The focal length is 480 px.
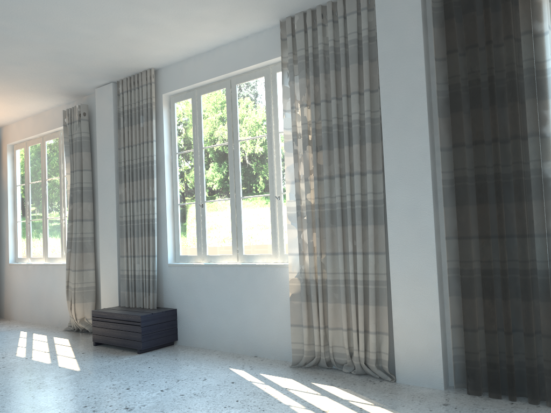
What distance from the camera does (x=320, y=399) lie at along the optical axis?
3437 millimetres

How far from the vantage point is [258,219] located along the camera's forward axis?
4.88m

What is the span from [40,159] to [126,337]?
3.84 meters

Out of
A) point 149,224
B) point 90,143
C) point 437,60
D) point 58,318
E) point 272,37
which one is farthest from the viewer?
point 58,318

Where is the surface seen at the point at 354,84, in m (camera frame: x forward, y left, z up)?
(4.02, -0.66, 1.08)

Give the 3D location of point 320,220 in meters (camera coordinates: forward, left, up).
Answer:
(4.25, -0.41, -0.07)

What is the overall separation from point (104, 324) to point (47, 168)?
319 cm

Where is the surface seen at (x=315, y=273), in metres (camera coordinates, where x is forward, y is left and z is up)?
(4.23, -0.36, -0.55)

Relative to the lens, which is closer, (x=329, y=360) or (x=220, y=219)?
(x=329, y=360)

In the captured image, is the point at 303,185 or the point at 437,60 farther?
the point at 303,185

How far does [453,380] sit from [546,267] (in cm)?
111

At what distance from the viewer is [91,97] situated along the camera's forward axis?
6.52 metres

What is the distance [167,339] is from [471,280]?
11.0 feet

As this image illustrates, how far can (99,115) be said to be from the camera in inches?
244

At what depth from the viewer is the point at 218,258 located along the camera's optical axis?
5.20 metres

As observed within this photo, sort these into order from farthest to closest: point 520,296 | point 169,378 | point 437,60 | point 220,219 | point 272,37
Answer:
point 220,219 > point 272,37 > point 169,378 > point 437,60 > point 520,296

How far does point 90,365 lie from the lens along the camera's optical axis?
4667 millimetres

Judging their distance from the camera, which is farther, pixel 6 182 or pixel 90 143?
pixel 6 182

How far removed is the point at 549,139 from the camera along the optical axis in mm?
3228

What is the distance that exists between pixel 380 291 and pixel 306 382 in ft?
3.10

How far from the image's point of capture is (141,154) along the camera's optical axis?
18.7ft

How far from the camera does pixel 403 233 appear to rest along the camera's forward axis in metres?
3.72

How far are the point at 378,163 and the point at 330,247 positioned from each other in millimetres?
819
